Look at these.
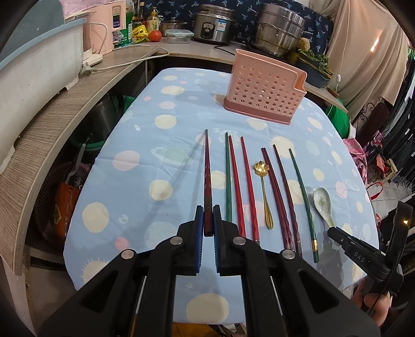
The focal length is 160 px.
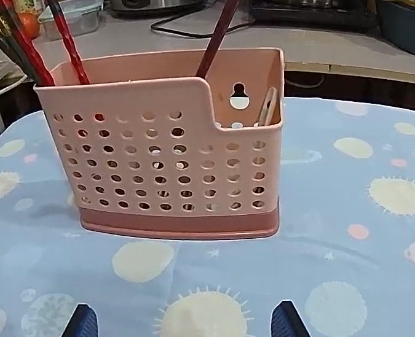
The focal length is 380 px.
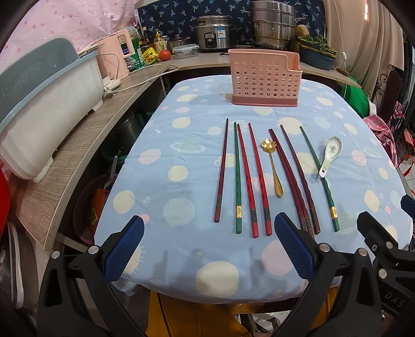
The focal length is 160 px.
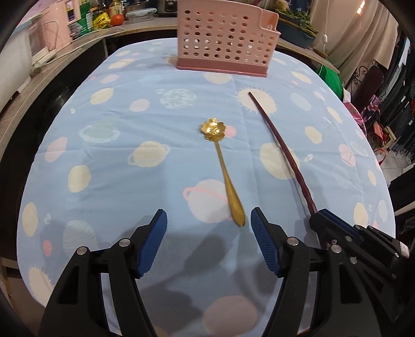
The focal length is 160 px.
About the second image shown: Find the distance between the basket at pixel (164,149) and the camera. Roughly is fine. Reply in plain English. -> The depth of the basket at pixel (164,149) is 0.28 metres.
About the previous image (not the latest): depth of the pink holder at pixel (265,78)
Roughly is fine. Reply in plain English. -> The pink holder at pixel (265,78) has a depth from the camera of 0.32 metres.
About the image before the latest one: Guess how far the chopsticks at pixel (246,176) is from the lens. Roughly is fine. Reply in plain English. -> The estimated depth of the chopsticks at pixel (246,176) from the camera is 0.25 metres.
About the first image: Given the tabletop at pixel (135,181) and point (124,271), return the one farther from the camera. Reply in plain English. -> Depth comparison of the tabletop at pixel (135,181) and point (124,271): the farther is the tabletop at pixel (135,181).
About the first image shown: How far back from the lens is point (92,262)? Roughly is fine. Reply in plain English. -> The estimated depth of point (92,262) from the camera is 0.14 metres.
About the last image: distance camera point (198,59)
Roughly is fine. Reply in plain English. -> Measured from the camera, point (198,59) is 0.25 metres away.
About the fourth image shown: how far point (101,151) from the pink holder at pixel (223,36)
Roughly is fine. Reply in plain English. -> The pink holder at pixel (223,36) lies at a distance from point (101,151) of about 0.26 metres.
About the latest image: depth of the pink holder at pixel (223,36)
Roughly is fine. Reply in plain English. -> Seen from the camera, the pink holder at pixel (223,36) lies at a depth of 0.20 metres.
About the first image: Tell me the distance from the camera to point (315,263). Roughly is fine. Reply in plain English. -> Looking through the camera, point (315,263) is about 0.18 metres away.
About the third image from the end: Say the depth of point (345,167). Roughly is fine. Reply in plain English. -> The scene depth at point (345,167) is 0.40 metres.
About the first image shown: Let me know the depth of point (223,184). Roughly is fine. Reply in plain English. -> By my estimate, point (223,184) is 0.25 metres from the camera.
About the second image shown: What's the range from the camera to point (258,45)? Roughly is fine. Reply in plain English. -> Point (258,45) has a depth from the camera of 0.66 metres.
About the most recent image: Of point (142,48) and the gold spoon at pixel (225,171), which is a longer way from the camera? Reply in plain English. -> In terms of distance to the camera, between point (142,48) and the gold spoon at pixel (225,171) the larger belongs to point (142,48).
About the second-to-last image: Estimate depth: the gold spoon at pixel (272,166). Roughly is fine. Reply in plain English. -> From where the picture was taken, the gold spoon at pixel (272,166) is about 0.26 metres away.
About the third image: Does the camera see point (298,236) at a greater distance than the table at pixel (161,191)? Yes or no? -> no
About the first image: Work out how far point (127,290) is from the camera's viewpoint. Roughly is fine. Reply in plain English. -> The distance from the camera to point (127,290) is 0.04 metres.
